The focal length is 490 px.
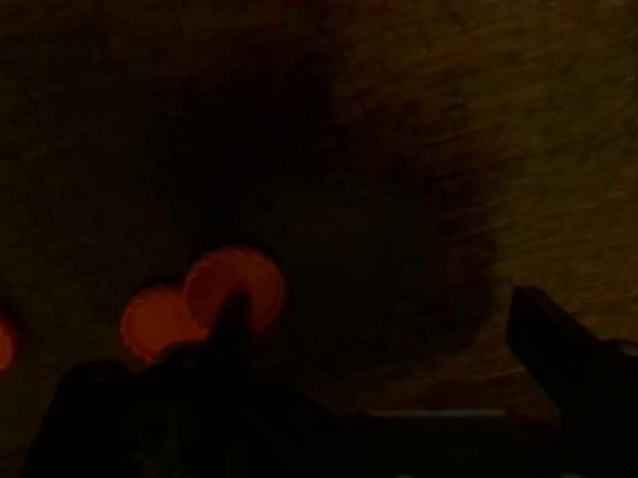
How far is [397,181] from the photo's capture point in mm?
144

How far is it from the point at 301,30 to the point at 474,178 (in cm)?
6.7

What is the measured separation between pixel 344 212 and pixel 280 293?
0.033 m

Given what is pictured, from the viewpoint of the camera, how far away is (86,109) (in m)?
0.120

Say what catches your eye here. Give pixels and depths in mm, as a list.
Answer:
- orange disc [228,269]: 147 mm

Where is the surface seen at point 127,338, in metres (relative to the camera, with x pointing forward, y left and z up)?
(0.156, 0.063, -0.033)

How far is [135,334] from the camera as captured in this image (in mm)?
156

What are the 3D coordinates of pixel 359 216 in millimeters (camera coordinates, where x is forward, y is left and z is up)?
(149, -12, 7)

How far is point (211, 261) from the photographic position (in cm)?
14.5

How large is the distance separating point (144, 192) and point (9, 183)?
0.117 feet

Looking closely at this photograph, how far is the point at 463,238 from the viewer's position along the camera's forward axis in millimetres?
159

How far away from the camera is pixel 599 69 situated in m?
0.134

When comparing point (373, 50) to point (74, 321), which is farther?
point (74, 321)

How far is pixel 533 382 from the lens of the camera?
0.676 ft

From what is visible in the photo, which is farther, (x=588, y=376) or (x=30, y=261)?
(x=30, y=261)

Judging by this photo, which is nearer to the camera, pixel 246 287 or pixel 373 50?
pixel 373 50

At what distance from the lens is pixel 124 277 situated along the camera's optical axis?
15.0 centimetres

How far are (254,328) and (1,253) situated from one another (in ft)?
0.262
